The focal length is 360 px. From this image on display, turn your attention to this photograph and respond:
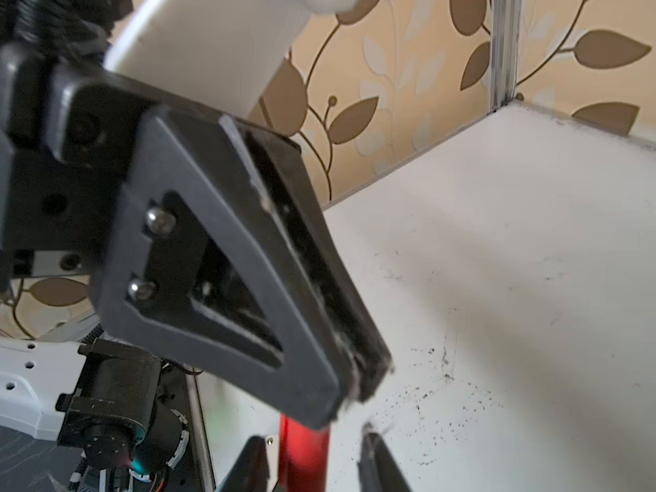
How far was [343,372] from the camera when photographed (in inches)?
2.97

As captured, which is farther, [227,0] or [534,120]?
[534,120]

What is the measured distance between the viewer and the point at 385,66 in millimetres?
631

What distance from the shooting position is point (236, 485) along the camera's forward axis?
2.79 inches

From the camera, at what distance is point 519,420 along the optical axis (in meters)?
0.34

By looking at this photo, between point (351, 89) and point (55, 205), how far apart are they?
59.0 cm

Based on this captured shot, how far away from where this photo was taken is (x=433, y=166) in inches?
25.08

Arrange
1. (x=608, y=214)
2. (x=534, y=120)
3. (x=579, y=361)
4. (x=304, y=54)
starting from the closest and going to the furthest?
(x=579, y=361), (x=608, y=214), (x=304, y=54), (x=534, y=120)

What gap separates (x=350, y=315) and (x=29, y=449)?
57.6cm

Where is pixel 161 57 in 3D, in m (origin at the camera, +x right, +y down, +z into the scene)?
(-0.046, -0.049, 0.098)

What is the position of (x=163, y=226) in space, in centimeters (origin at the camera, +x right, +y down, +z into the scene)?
(-4.4, -0.5, 9.4)

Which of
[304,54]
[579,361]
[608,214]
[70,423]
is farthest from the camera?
[304,54]

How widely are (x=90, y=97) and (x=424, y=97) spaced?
0.70 metres

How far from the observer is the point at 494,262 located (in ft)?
1.52

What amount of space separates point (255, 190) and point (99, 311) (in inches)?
2.42

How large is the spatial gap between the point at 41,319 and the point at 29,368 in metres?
0.40

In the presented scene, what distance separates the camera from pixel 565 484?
0.970 feet

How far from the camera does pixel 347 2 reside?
107 millimetres

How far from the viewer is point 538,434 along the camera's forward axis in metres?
0.32

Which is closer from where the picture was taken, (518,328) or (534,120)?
(518,328)

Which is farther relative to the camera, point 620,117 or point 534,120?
point 534,120

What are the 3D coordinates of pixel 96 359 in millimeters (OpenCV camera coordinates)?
(-208, 96, 310)

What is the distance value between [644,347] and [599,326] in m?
0.04
